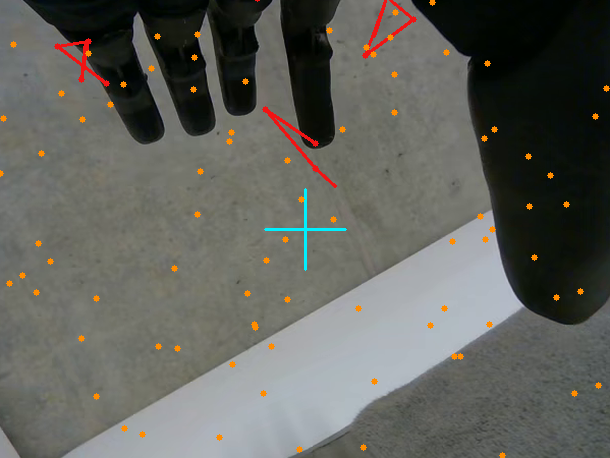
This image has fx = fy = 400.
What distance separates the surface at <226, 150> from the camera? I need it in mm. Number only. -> 631
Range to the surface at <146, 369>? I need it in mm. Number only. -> 590
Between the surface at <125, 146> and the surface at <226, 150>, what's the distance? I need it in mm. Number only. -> 144
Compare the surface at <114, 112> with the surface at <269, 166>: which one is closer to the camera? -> surface at <114, 112>
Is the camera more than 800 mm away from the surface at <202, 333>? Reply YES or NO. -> NO
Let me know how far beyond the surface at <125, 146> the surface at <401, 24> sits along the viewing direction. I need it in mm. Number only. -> 172
